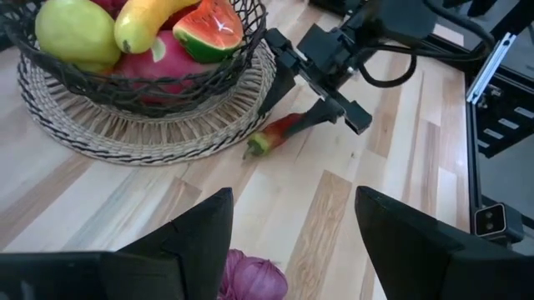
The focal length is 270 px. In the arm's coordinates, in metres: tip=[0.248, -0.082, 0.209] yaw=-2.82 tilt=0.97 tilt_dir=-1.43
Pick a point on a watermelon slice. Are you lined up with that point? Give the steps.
Watermelon slice: at (209, 30)
Where the gripper would land if it went straight down: (237, 271)
Offset right in the picture ≈ -0.060 m
Offset up in the picture ≈ 0.252 m
Picture right, in the arm's axes = (cos(yaw), sin(yaw)) = (cos(-2.82), sin(-2.82)) = (-0.949, -0.316)
Picture up, in the arm's axes = (-sin(yaw), cos(yaw)) = (0.316, -0.949)
Move = offset right · picture right + offset up · picture up = -0.060 · (-0.949, -0.316) + 0.252 · (0.316, -0.949) = (0.137, -0.220) m
New position = tip + move = (0.248, -0.082) + (0.137, -0.220) = (0.385, -0.302) m
Distance to move = √(0.137² + (-0.220)²) = 0.259 m
Lined up (within 0.02 m)? 0.259 ≥ 0.02, so no
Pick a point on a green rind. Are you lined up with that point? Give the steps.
Green rind: at (206, 53)
Where the gripper would land if it went straight down: (237, 271)
Offset right in the picture ≈ -0.059 m
Offset up in the picture ≈ 0.229 m
Picture right, in the arm's axes = (cos(yaw), sin(yaw)) = (cos(-2.82), sin(-2.82)) = (-0.949, -0.316)
Picture up, in the arm's axes = (-sin(yaw), cos(yaw)) = (0.316, -0.949)
Move = offset right · picture right + offset up · picture up = -0.059 · (-0.949, -0.316) + 0.229 · (0.316, -0.949) = (0.128, -0.199) m
New position = tip + move = (0.248, -0.082) + (0.128, -0.199) = (0.376, -0.281) m
Distance to move = √(0.128² + (-0.199)²) = 0.237 m
Lined up (within 0.02 m)? 0.237 ≥ 0.02, so no
